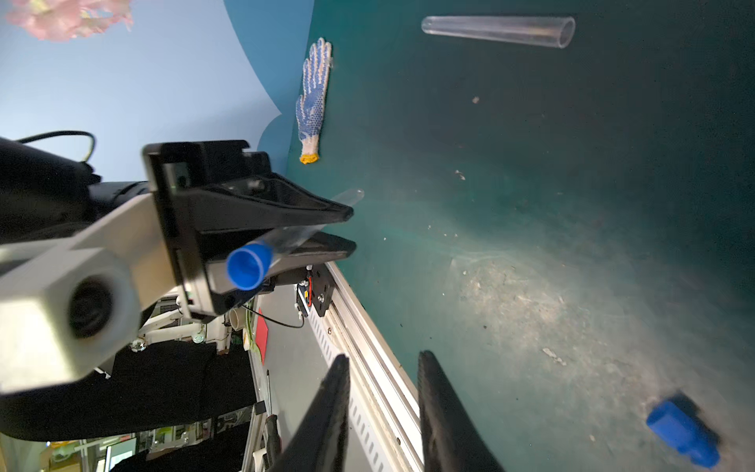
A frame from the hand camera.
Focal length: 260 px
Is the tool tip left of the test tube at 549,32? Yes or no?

yes

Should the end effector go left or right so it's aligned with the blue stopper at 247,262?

left

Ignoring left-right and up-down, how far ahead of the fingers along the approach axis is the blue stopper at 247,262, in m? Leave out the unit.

0.030

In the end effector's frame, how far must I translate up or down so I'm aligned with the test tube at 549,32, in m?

up 0.115

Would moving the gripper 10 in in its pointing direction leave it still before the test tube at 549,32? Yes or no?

no

